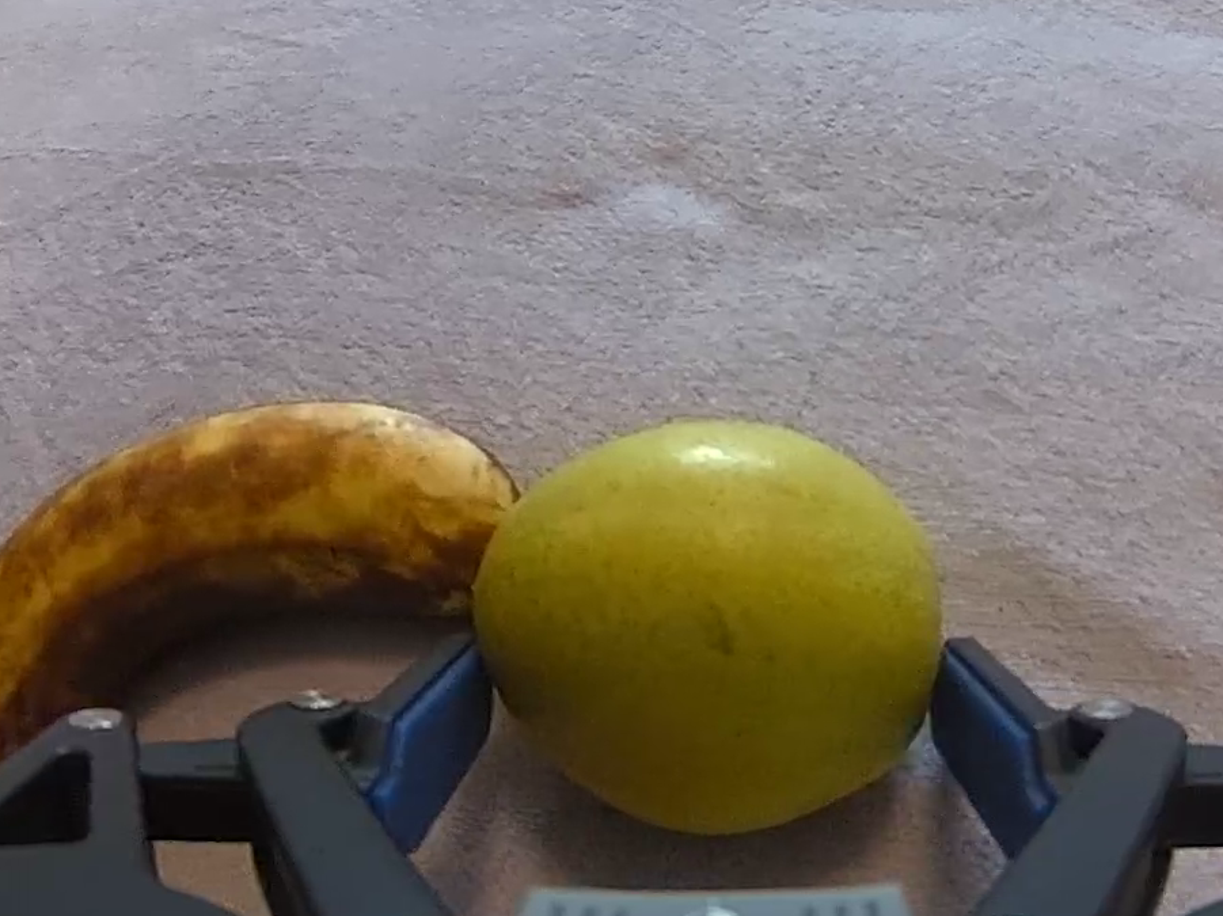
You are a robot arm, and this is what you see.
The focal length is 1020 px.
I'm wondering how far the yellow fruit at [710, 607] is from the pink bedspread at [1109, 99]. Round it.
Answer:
Somewhere around 22 cm.
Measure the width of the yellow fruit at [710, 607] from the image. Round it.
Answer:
Something like 5 cm.
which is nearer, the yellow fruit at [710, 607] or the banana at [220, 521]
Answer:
The yellow fruit is closest.
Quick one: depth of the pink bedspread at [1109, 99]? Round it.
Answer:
Maybe 27 cm.
